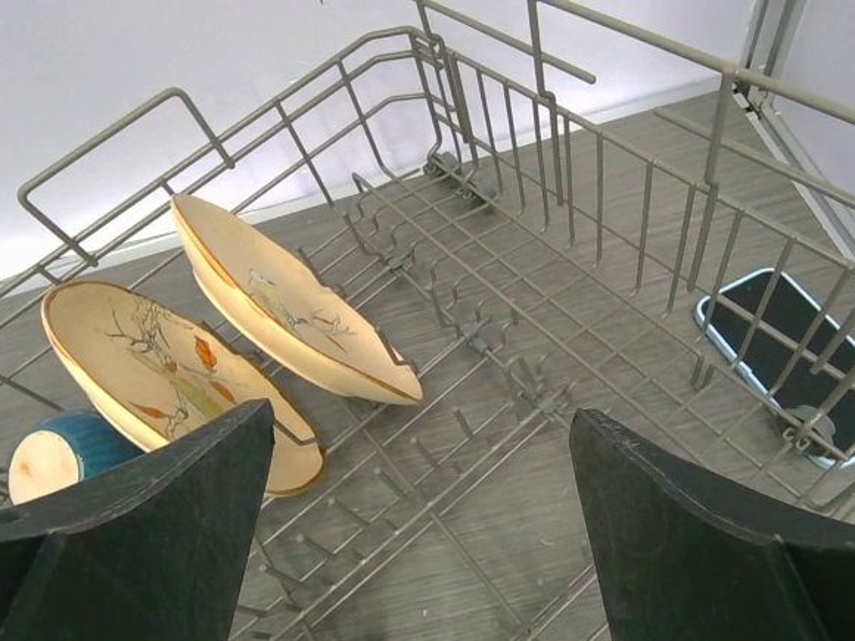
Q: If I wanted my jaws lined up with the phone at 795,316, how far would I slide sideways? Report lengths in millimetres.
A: 274mm to the right
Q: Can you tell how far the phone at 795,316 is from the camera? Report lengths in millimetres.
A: about 427mm
